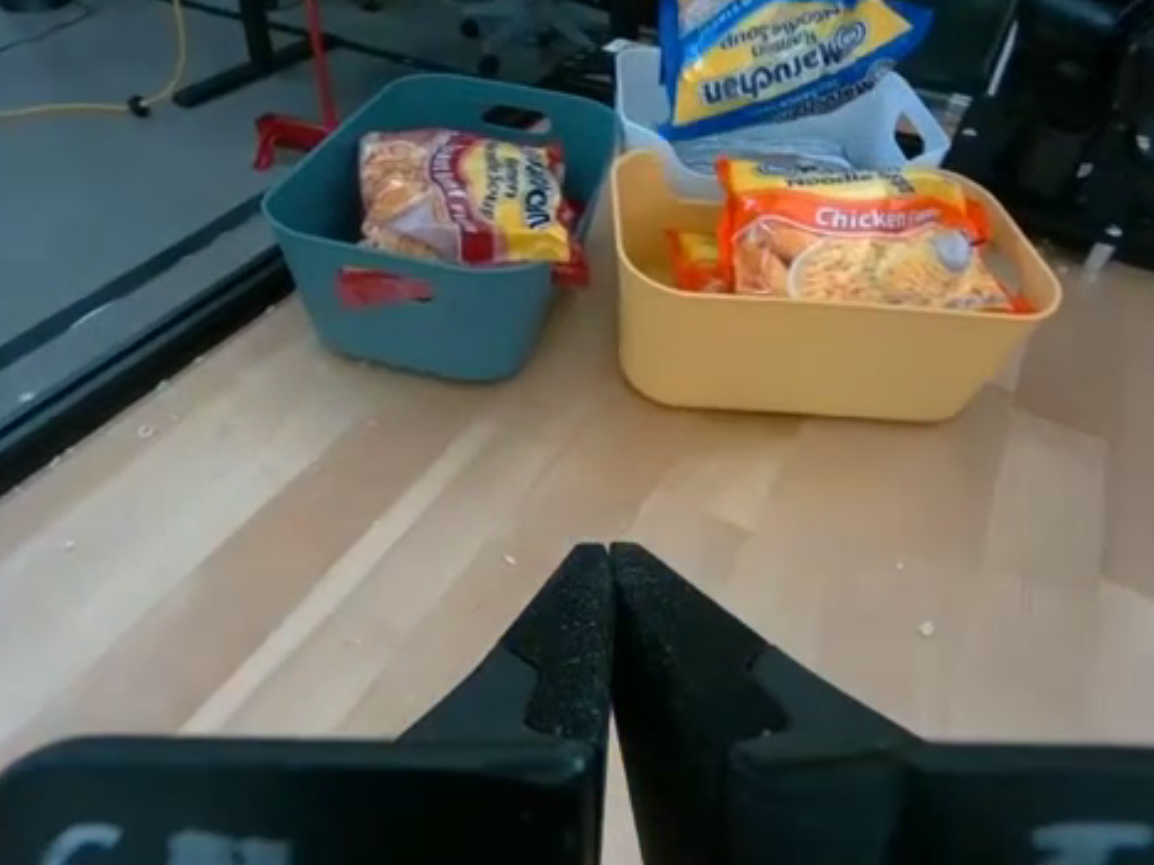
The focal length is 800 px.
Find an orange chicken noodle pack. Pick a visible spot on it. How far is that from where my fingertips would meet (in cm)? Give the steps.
Where the fingertips would meet: at (601, 574), depth: about 11.0 cm
Orange chicken noodle pack: at (856, 237), depth: about 38.2 cm
Forward = object depth - fingertip depth = 38.2 - 11.0 = 27.2 cm
Right of the fingertips: about 14.8 cm
Down from the fingertips: about -11.4 cm
Straight-line distance = sqrt(forward^2 + right^2 + down^2) = sqrt(27.2^2 + 14.8^2 + (-11.4)^2) = 33.0 cm
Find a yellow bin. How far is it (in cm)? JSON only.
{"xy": [721, 351], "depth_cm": 38.1}
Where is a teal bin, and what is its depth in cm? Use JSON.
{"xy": [413, 314], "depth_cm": 38.4}
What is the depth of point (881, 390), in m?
0.40
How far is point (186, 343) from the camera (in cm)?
42.5
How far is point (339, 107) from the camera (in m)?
2.69
